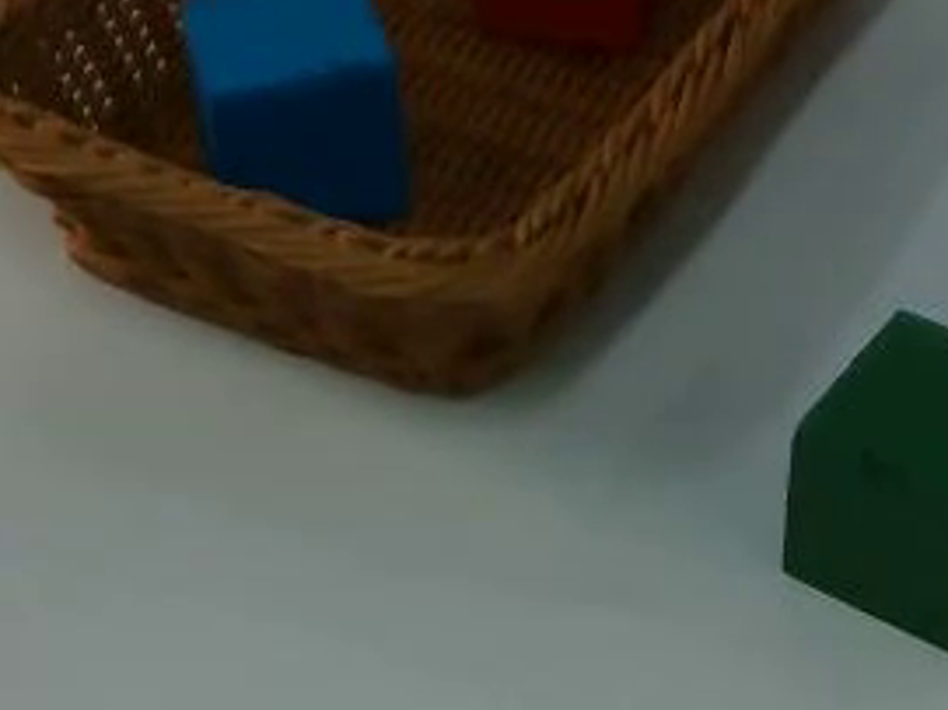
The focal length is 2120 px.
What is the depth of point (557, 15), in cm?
63.0
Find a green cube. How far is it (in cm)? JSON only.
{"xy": [935, 463], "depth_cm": 46.7}
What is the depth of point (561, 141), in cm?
61.1
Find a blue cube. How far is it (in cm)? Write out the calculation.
Position in the image: (295, 78)
Edge pixels: (201, 119), (395, 90)
Apparent size = sqrt((395 - 201)^2 + (119 - 90)^2) = 196 px
Physical size: about 5.1 cm
Depth = focal length * physical size / apparent size = 2120 * 5.1 / 196 = 55.2 cm
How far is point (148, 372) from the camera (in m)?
0.574
